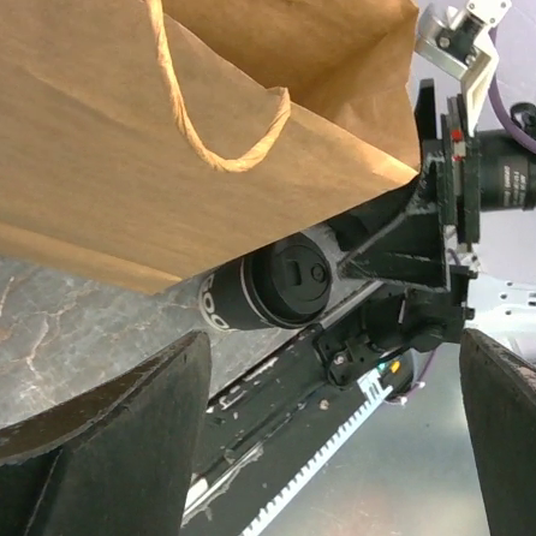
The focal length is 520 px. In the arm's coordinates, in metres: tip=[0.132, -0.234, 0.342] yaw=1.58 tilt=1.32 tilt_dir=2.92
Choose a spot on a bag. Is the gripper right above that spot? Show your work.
Bag: pixel (7, 149)
Spot straight below the gripper: (30, 419)
Offset right in the image: about -0.072 m
Offset up in the image: about 0.110 m
Image right, in the arm's axes = (cos(yaw), sin(yaw)) = (cos(1.58), sin(1.58)) = (-0.009, 1.000)
Image up, in the arm's axes = (-sin(yaw), cos(yaw)) = (-1.000, -0.009)
Move = offset right * image right + offset up * image up = -0.072 * (-0.009, 1.000) + 0.110 * (-1.000, -0.009) = (-0.109, -0.073) m
Goal = tip + move = (0.132, -0.234) + (-0.109, -0.073) = (0.023, -0.307) m
Distance to move = sqrt((-0.109)^2 + (-0.073)^2) = 0.131 m
Lined up (within 0.02 m)? 0.131 >= 0.02, so no
